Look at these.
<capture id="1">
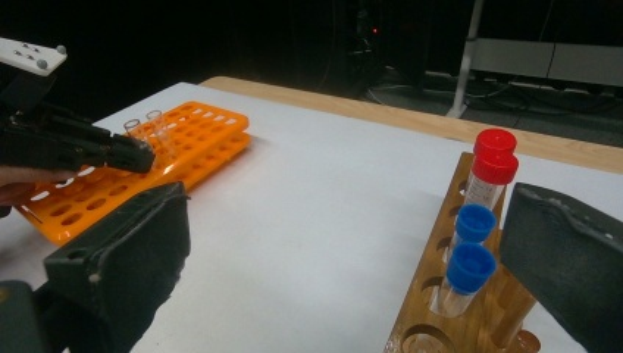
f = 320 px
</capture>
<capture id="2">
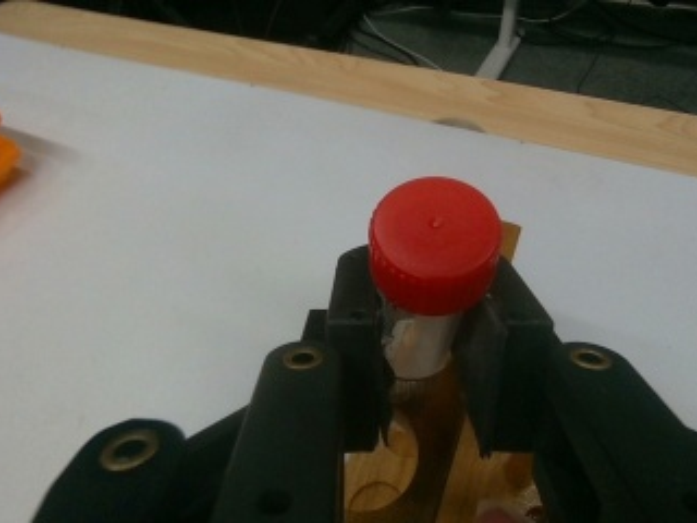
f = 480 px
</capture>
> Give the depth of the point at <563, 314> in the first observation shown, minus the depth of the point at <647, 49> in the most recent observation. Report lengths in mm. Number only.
-1431
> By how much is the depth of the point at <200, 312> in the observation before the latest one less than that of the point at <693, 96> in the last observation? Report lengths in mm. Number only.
1067
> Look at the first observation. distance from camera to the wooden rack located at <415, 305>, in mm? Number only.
156
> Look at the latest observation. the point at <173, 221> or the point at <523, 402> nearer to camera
point at <523, 402>
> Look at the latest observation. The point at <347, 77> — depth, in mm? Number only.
390
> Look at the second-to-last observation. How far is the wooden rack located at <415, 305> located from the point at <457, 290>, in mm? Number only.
28
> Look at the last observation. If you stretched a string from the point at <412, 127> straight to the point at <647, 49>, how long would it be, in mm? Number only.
1640
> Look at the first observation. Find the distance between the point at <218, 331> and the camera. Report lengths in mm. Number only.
241
